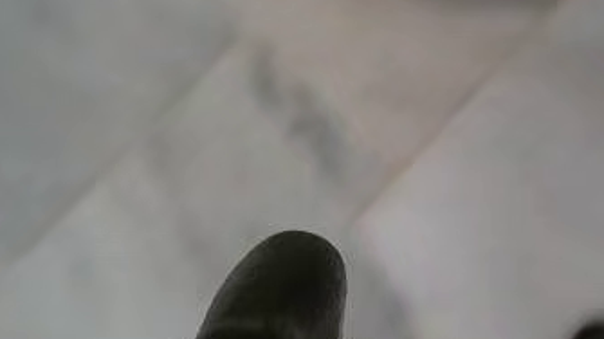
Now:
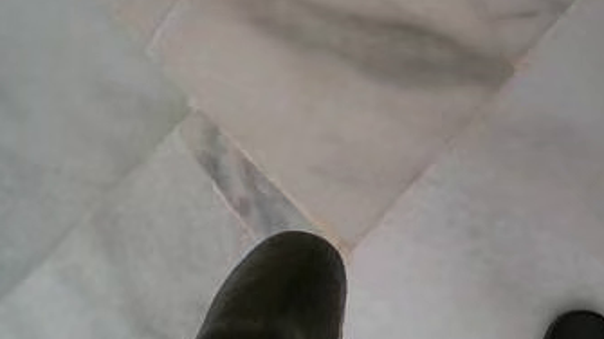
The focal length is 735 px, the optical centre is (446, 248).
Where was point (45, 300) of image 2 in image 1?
[100, 221]
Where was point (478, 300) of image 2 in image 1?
[529, 220]
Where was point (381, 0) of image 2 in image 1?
out of view
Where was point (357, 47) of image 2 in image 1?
out of view
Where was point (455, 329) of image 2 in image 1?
[505, 249]
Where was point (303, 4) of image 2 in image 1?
out of view
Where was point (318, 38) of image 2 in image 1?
out of view
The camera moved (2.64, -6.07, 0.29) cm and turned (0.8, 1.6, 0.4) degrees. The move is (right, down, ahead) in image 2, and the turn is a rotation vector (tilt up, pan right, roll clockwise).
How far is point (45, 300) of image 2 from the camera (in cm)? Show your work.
Match in image 1: (100, 221)
Lens distortion: small
With the camera's turn undone = (100, 221) rotated by (-0.8, -1.6, -0.4) degrees = (75, 233)
Parallax in y = 233 - 300 = -67 px
Pixels from centre = 233 - 248 = -15 px
Depth = (focal length × move down - pixels from centre × move ahead) / parallax = (735 × (-6.07) - (-15) × 0.29) / (-67) = (-4461.45 - (-4.35)) / (-67) = -4457.1 / (-67) = 66.5 cm
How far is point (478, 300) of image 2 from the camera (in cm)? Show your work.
Match in image 1: (529, 220)
Lens distortion: small
With the camera's turn undone = (529, 220) rotated by (-0.8, -1.6, -0.4) degrees = (508, 230)
Parallax in y = 230 - 300 = -70 px
Pixels from centre = 230 - 248 = -18 px
Depth = (focal length × move down - pixels from centre × move ahead) / parallax = (735 × (-6.07) - (-18) × 0.29) / (-70) = (-4461.45 - (-5.22)) / (-70) = -4456.23 / (-70) = 63.7 cm
